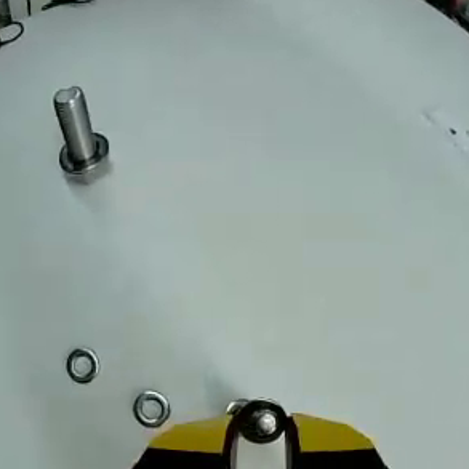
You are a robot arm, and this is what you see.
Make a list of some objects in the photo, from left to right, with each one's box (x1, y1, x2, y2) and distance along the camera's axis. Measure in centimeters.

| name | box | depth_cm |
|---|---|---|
| silver metal bolt | [53, 86, 109, 176] | 19.2 |
| silver metal bolt | [255, 411, 279, 437] | 12.1 |

